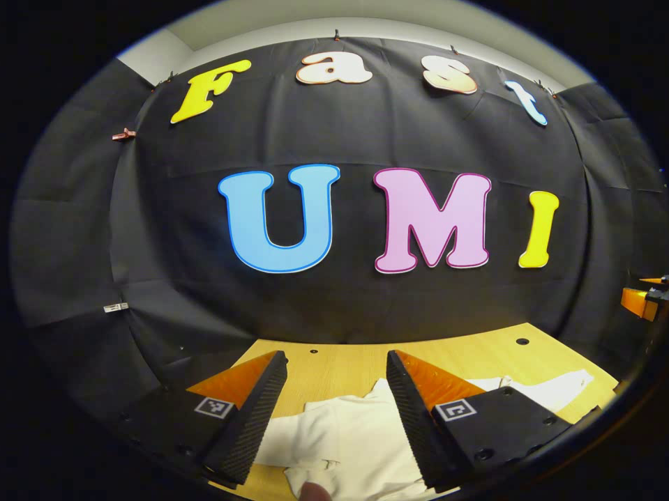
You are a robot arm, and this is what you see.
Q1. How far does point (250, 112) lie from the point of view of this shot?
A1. 50.5cm

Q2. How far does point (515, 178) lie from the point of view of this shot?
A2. 50.5cm

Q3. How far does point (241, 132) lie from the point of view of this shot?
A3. 51.9cm

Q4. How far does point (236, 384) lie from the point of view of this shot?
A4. 8.9cm

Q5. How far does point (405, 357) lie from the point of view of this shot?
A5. 12.6cm

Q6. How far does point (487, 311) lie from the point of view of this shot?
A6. 63.2cm

